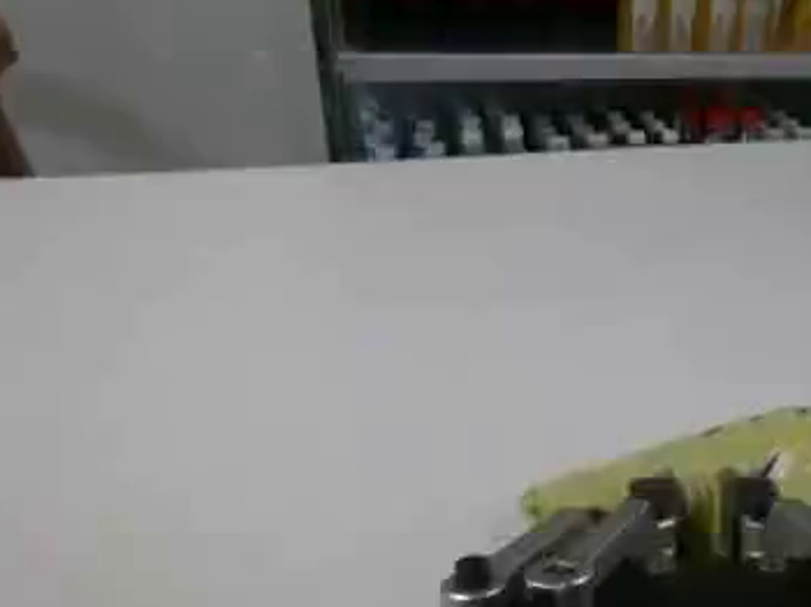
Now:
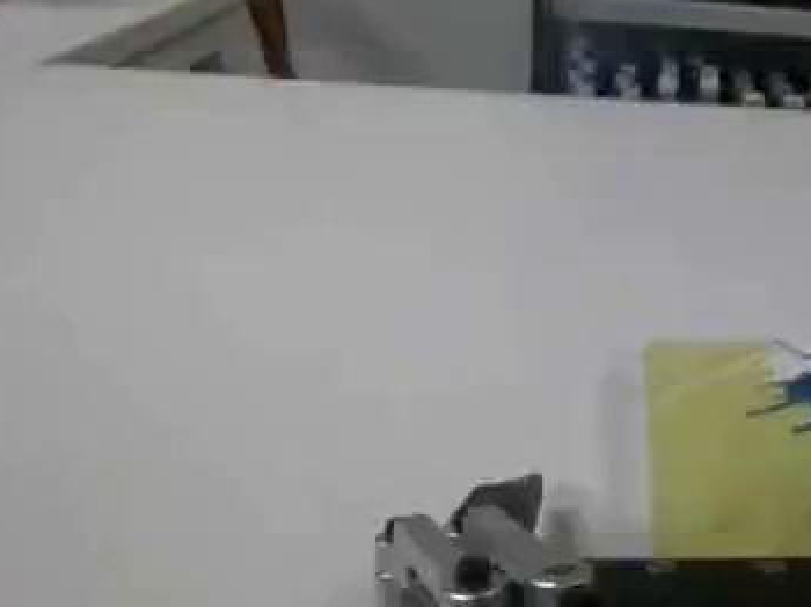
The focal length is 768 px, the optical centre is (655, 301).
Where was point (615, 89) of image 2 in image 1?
[416, 148]
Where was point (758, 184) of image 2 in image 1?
[621, 221]
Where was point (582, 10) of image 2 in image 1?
[368, 72]
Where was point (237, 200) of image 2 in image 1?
[63, 317]
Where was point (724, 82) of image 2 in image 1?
[525, 129]
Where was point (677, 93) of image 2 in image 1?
[484, 146]
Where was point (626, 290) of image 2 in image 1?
[534, 342]
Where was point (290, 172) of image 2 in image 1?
[119, 277]
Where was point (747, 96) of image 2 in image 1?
[552, 140]
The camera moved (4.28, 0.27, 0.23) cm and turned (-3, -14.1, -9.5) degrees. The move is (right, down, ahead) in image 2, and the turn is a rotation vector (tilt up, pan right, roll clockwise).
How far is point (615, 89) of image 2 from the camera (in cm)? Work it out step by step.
Match in image 1: (416, 148)
Lens distortion: small
With the camera's turn undone = (416, 148) rotated by (3, 14.1, 9.5) degrees = (640, 92)
Shift in x = 640 - 615 = 25 px
Pixels from centre = 640 - 655 = -15 px
Depth = (focal length * move right - pixels from centre * move ahead) / shift = (768 * 4.28 - (-15) * 0.23) / 25 = (3287.04 - (-3.45)) / 25 = 3290.49 / 25 = 131.6 cm
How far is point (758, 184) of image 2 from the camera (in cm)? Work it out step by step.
Match in image 1: (621, 221)
Lens distortion: small
With the camera's turn undone = (621, 221) rotated by (3, 14.1, 9.5) degrees = (829, 189)
Shift in x = 829 - 758 = 71 px
Pixels from centre = 829 - 655 = 174 px
Depth = (focal length * move right - pixels from centre * move ahead) / shift = (768 * 4.28 - 174 * 0.23) / 71 = (3287.04 - 40.02) / 71 = 3247.02 / 71 = 45.7 cm
